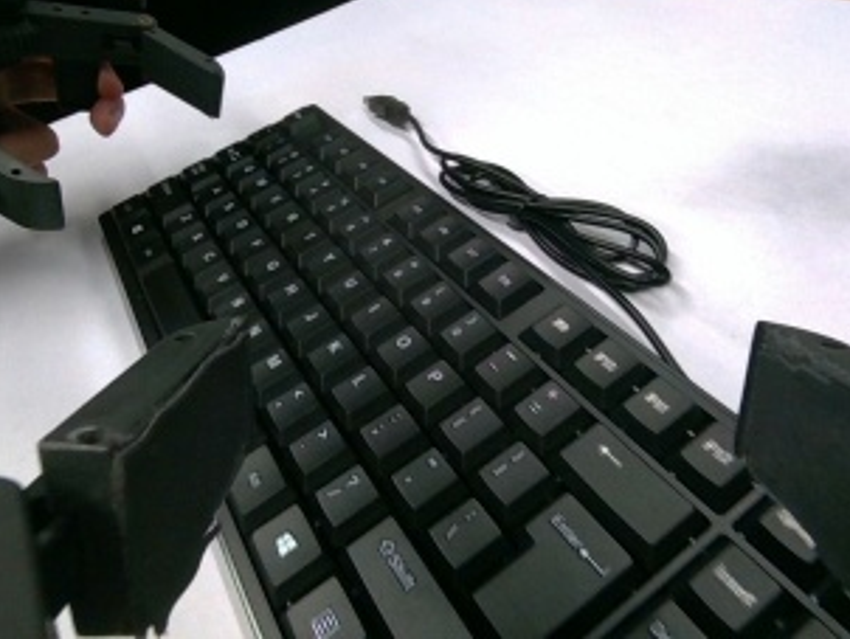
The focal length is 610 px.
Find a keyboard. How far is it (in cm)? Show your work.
Pixel: (493, 488)
Edge pixels: (240, 587), (626, 333)
Apparent span = √((626 − 240)² + (587 − 333)²) = 462 px
Physical span ≈ 12.7 cm
Distance = focal length × physical span / apparent span = 610 × 12.7 / 462 = 16.8 cm
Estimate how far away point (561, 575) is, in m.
0.137
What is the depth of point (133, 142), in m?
0.392
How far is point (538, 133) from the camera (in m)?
0.307
